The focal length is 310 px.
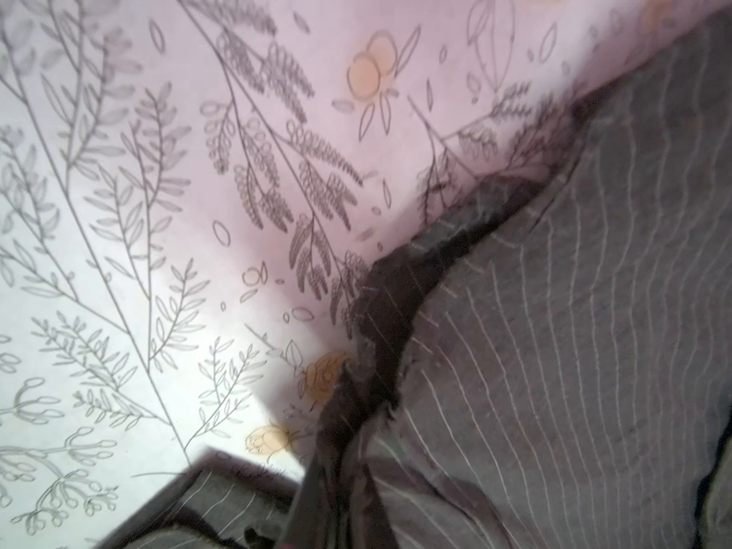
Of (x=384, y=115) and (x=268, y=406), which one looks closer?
(x=384, y=115)

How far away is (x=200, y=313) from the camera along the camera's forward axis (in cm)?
9.7

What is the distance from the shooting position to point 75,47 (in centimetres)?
6.6

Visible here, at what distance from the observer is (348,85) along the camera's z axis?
9.0 cm

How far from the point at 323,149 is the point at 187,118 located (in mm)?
37

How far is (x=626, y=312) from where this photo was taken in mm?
157

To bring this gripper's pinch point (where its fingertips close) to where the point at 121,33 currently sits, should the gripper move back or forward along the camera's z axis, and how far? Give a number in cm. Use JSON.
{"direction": "back", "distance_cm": 2.3}

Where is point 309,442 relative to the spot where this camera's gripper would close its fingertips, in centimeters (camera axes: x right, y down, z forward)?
(-1.7, 1.7, 4.4)

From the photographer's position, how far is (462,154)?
0.361ft

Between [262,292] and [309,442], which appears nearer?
[262,292]

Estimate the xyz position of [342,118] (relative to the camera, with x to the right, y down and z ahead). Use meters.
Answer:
(-0.008, -0.043, 0.093)

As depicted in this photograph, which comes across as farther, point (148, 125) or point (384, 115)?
point (384, 115)

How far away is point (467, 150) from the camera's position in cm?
11.0

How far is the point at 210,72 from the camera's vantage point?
0.253 feet

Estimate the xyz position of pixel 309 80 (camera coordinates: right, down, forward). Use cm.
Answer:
(-1.6, -5.0, 8.6)

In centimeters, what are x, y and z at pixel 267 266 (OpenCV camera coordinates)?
(-3.3, -0.2, 10.0)

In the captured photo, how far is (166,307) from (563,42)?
151mm

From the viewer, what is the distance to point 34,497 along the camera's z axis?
3.87 inches

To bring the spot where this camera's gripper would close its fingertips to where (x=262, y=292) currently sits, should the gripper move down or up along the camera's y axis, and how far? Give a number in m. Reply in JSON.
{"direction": "up", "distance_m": 0.049}

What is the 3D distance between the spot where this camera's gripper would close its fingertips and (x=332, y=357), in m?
0.039

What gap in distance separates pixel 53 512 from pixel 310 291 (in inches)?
4.96

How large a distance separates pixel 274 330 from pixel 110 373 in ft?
0.178

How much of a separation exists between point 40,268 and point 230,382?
65mm

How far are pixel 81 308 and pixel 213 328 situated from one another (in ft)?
0.122

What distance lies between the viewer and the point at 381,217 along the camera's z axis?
0.357ft

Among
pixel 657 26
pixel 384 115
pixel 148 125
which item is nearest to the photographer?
pixel 148 125

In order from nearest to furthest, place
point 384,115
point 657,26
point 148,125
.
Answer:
point 148,125 → point 384,115 → point 657,26
